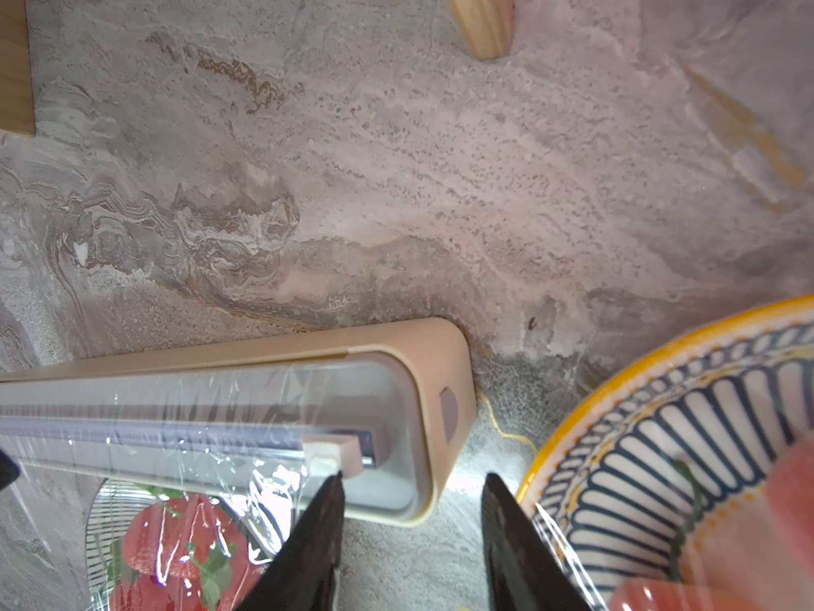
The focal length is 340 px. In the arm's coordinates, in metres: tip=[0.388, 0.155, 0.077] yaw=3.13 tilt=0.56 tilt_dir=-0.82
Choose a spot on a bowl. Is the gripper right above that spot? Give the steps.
Bowl: at (694, 421)
Spot straight below the gripper: (419, 481)
Gap right in the image ≈ 0.079 m
Gap up in the image ≈ 0.012 m
Image right, in the arm's axes = (cos(yaw), sin(yaw)) = (cos(3.13), sin(3.13)) = (-1.000, 0.012)
Image up, in the arm's axes = (-sin(yaw), cos(yaw)) = (-0.012, -1.000)
Move = gap right × image right + gap up × image up = 0.079 × (-1.000, 0.012) + 0.012 × (-0.012, -1.000) = (-0.079, -0.011) m
Goal = tip + move = (0.388, 0.155) + (-0.079, -0.011) = (0.309, 0.144) m
Length of the move = √((-0.079)² + (-0.011)²) = 0.080 m
Lined up (within 0.02 m)? 0.080 ≥ 0.02, so no
